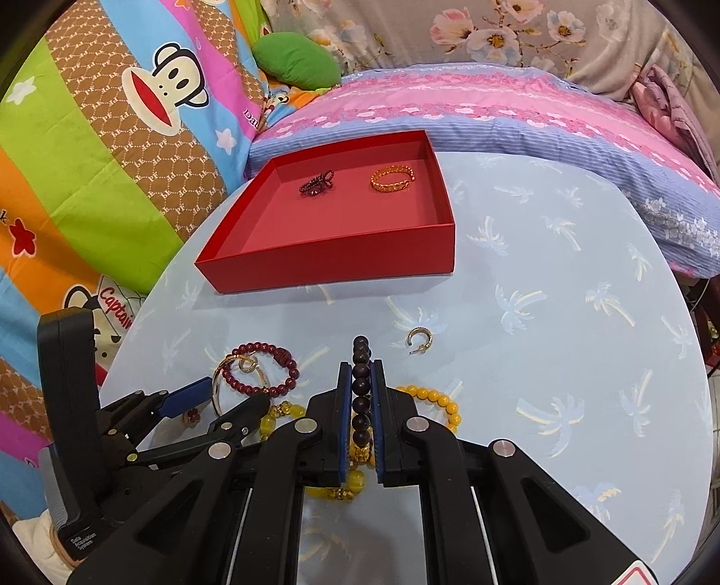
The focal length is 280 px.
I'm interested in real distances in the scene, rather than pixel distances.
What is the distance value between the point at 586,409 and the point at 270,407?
0.725ft

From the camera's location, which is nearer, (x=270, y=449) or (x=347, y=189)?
(x=270, y=449)

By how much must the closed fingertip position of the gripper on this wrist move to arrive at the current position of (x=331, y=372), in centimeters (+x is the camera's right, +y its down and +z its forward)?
(-2.2, 1.3, 6.7)

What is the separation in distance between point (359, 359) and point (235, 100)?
2.121ft

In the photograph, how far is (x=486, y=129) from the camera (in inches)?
13.98

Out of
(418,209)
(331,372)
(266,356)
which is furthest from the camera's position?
(418,209)

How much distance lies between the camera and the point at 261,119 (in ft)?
1.795

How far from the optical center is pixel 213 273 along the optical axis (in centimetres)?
24.4

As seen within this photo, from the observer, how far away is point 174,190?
0.355 metres

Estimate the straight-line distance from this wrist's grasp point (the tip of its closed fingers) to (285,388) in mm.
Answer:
87

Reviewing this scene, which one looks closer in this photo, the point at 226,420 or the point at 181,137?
the point at 226,420

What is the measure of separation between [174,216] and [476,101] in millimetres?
631

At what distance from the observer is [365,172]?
0.370 m

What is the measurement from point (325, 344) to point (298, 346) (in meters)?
0.023

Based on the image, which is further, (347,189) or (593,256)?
(347,189)

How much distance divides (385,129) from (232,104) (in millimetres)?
352

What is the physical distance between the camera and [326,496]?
142 mm

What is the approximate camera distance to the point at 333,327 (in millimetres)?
219

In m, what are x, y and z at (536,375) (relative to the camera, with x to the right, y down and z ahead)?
(0.117, 0.049, 0.156)

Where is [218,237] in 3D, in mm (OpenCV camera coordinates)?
(-157, -72, 274)

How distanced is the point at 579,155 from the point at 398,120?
32.4cm

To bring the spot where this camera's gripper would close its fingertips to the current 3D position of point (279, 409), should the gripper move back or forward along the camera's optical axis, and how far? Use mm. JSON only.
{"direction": "forward", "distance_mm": 54}

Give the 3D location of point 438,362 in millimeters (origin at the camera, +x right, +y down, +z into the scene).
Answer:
(52, 41, 182)

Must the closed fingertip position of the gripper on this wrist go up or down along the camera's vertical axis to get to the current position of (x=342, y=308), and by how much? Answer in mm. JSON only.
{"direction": "up", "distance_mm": 32}

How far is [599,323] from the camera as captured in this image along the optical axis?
16.0 centimetres

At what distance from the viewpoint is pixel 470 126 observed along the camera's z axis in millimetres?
362

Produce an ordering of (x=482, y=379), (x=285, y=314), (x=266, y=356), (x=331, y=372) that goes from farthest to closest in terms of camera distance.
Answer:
(x=285, y=314) → (x=266, y=356) → (x=331, y=372) → (x=482, y=379)
